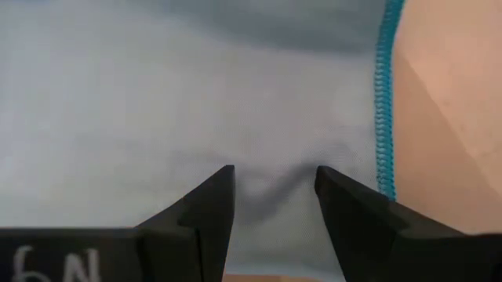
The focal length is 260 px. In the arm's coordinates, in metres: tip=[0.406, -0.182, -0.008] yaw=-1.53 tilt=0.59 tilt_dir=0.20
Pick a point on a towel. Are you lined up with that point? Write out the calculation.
Towel: pixel (275, 176)
Spot straight below the gripper: (275, 185)
Error right in the image ≈ 0.000 m
Error up in the image ≈ 0.004 m
Image right, in the arm's axes = (cos(yaw), sin(yaw)) = (cos(-1.53), sin(-1.53)) = (0.041, -0.999)
Image up, in the arm's axes = (-sin(yaw), cos(yaw)) = (0.999, 0.041)
Move = error right × image right + error up × image up = 0.000 × (0.041, -0.999) + 0.004 × (0.999, 0.041) = (0.004, 0.000) m
Goal = tip + move = (0.406, -0.182) + (0.004, 0.000) = (0.410, -0.182) m
Distance to move = √(0.004² + 0.000²) = 0.004 m
Lined up (within 0.02 m)? 0.004 < 0.02, so yes
